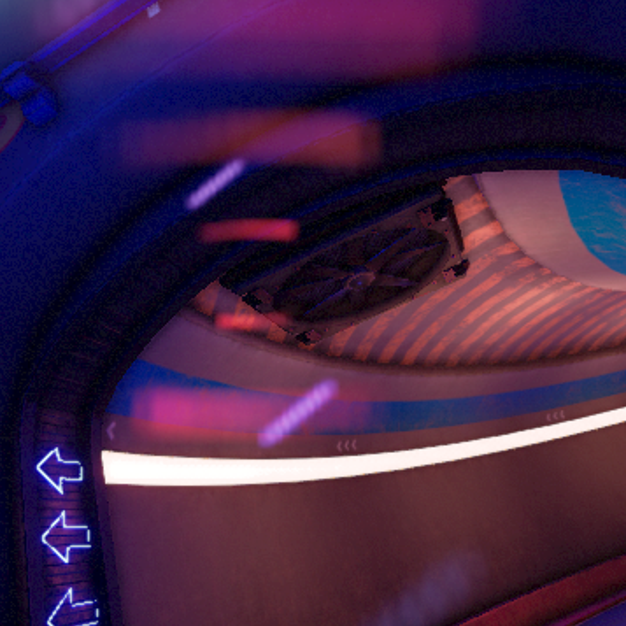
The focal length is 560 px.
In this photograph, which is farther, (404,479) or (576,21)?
(404,479)

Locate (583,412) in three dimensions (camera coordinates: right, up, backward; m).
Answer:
(15.90, -5.85, -36.12)

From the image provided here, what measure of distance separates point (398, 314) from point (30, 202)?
14.9m

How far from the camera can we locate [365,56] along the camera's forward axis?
9732mm

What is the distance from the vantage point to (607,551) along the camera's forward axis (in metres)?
32.3

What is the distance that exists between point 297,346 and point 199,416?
15.0ft

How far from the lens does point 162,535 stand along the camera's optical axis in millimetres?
15073

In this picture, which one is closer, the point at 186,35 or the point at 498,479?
the point at 186,35

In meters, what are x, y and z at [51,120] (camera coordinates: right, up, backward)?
(-4.74, 3.49, -9.49)

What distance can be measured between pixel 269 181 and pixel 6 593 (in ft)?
29.9

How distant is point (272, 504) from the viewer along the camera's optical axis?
2012cm

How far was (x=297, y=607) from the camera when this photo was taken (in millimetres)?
18726

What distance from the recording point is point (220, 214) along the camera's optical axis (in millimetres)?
11981

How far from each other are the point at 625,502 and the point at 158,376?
98.7 feet

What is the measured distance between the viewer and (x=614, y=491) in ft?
113

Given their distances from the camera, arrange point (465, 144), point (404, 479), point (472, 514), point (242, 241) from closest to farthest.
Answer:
point (465, 144) → point (242, 241) → point (404, 479) → point (472, 514)

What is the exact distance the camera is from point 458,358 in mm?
28624

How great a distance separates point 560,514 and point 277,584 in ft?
64.8

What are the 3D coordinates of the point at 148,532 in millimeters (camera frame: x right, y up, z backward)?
(-4372, -5699, -14604)

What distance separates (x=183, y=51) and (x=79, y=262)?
195 inches

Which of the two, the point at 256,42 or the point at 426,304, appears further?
the point at 426,304

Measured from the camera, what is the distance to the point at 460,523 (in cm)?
2813

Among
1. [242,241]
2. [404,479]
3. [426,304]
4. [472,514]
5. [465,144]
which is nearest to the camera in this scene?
[465,144]
